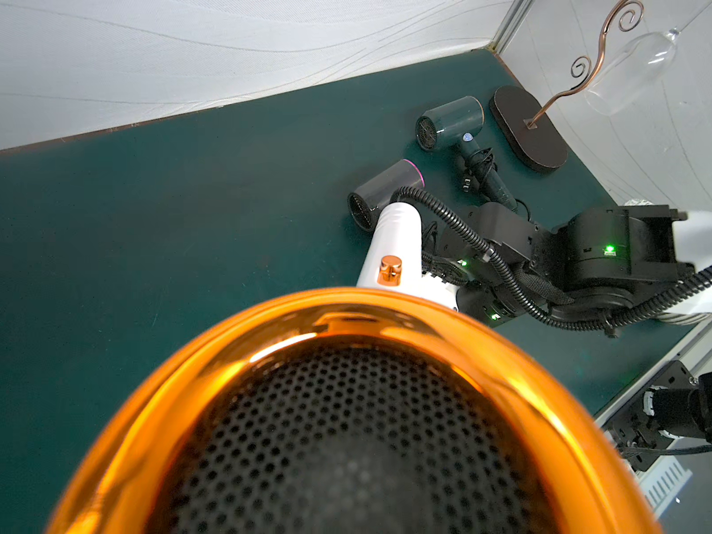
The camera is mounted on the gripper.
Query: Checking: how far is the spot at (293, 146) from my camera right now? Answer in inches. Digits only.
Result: 21.2
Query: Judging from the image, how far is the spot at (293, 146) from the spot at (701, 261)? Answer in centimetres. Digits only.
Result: 52.3
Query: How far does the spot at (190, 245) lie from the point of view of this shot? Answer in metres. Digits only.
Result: 0.445
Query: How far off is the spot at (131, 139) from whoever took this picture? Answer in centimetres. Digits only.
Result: 48.3
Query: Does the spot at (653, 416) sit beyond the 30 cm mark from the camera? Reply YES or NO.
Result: YES
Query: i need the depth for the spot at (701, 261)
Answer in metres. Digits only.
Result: 0.208
